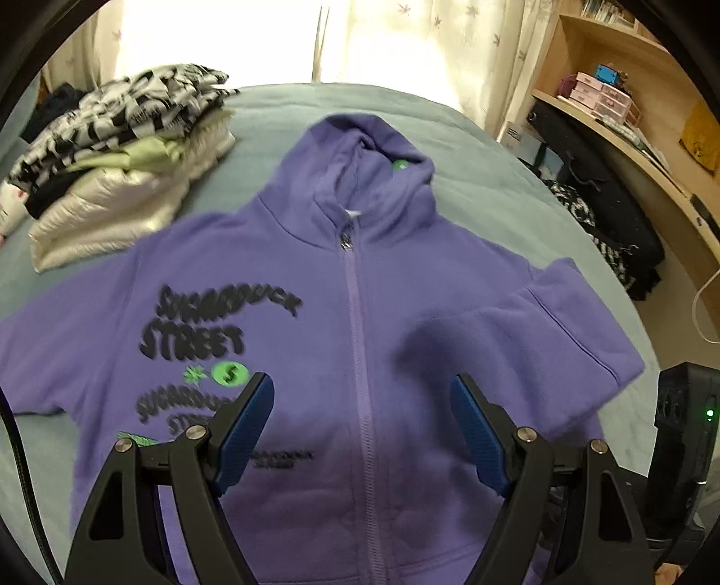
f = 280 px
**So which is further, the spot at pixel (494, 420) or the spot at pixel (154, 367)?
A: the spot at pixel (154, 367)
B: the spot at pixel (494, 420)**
A

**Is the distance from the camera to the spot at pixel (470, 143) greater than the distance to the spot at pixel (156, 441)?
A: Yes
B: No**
A

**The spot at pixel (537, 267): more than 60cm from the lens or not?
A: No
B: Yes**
A

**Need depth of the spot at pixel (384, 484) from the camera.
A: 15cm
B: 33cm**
A

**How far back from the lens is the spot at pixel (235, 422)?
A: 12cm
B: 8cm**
B

